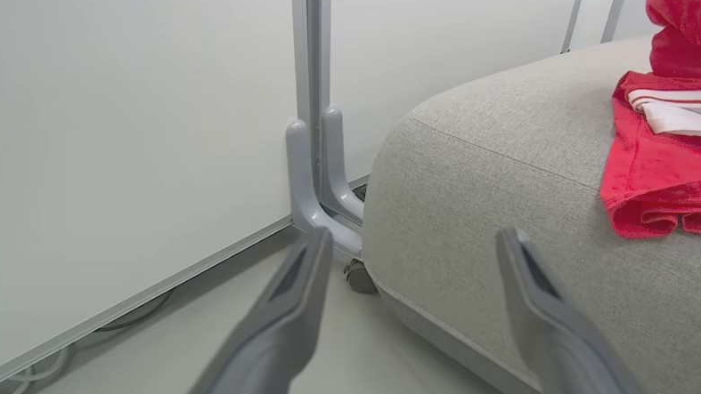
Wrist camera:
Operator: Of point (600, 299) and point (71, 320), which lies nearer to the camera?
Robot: point (600, 299)
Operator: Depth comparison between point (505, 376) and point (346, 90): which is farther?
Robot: point (346, 90)
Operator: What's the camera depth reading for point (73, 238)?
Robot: about 0.52 meters
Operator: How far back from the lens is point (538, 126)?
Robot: about 0.40 meters
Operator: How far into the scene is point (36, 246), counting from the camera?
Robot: about 0.50 meters
